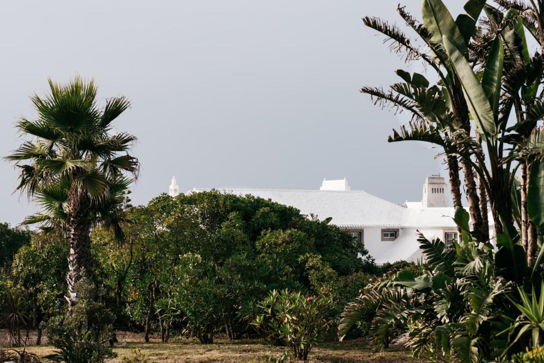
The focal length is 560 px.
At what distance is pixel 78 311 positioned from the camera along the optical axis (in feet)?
36.1

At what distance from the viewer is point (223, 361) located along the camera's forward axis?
11.9 meters

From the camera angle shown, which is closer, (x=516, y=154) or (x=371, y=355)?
(x=516, y=154)

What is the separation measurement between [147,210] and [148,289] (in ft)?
8.42

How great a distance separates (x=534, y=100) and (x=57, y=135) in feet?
36.3

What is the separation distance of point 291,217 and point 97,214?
8.15 meters

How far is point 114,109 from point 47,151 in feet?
6.41

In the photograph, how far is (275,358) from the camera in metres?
11.1

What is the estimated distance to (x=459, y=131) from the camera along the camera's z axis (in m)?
10.6

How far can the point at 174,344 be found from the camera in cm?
1545

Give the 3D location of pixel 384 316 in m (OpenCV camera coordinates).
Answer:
(2.02, 2.41, 9.93)

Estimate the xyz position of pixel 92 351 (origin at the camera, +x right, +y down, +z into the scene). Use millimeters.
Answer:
(-3290, 3112, 10164)

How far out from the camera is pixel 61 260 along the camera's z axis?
18203 mm

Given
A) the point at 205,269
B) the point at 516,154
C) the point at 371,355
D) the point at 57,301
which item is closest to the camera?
the point at 516,154

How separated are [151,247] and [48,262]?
393cm

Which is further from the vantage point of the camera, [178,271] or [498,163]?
[178,271]

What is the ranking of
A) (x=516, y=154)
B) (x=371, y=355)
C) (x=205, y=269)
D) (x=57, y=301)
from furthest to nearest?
(x=57, y=301)
(x=205, y=269)
(x=371, y=355)
(x=516, y=154)

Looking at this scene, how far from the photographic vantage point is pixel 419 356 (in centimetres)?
1230

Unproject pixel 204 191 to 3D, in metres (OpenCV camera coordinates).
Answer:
(-2.52, 0.39, 20.66)

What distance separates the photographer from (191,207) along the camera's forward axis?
19234 millimetres

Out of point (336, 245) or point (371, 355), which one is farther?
point (336, 245)

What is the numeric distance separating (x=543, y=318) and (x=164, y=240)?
10891 millimetres

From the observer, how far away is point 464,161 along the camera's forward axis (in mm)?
11336
